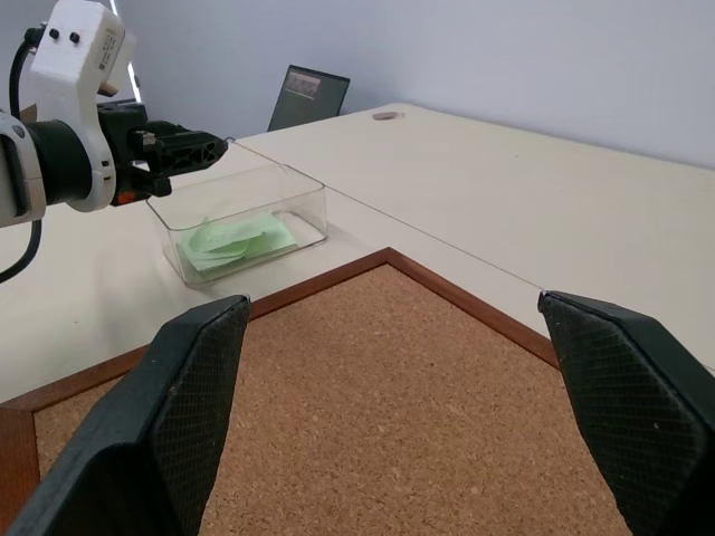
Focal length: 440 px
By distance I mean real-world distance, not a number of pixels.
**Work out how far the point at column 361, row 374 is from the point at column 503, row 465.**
around 89 mm

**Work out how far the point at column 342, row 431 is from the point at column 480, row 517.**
around 74 mm

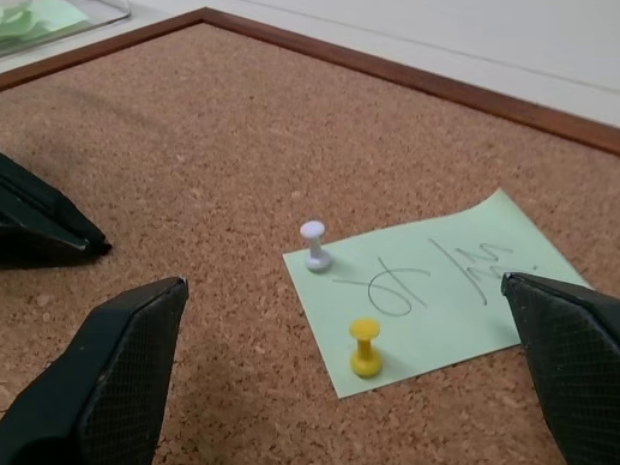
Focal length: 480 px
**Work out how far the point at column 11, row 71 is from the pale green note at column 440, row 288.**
around 252 mm

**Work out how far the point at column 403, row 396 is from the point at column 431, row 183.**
around 84 mm

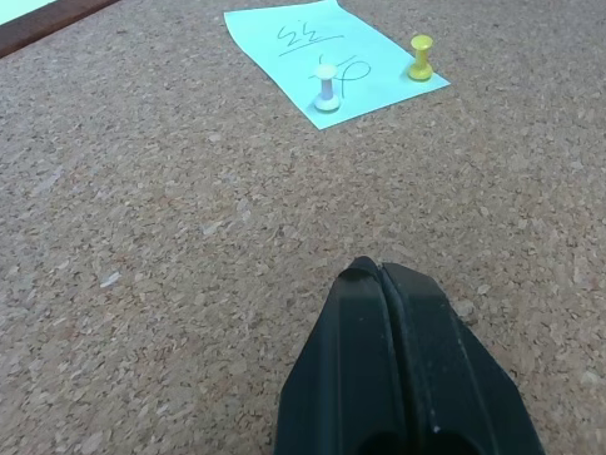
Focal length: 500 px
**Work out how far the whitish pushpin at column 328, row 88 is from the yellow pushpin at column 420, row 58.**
around 32 mm

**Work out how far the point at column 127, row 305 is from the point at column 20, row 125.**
around 80 mm

